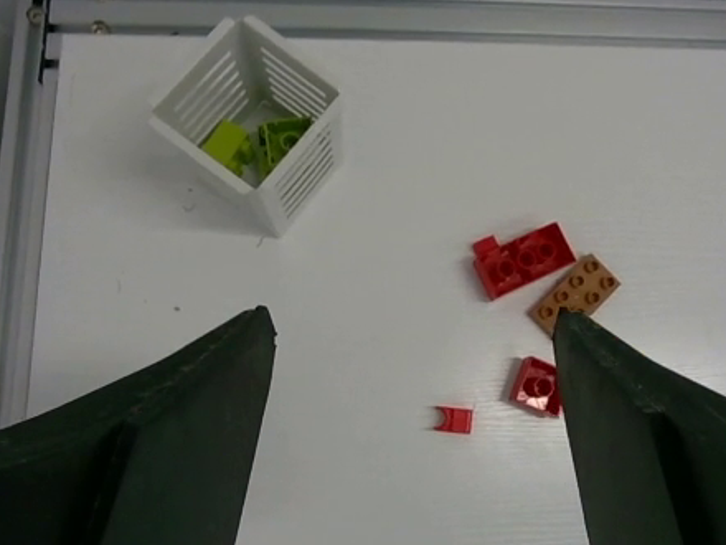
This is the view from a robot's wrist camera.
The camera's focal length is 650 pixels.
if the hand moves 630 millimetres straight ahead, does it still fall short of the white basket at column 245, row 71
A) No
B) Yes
A
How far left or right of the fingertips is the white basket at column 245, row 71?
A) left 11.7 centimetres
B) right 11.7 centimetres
A
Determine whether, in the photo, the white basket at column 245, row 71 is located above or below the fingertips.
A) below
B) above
B
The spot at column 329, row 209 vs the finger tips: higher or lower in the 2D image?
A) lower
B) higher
B
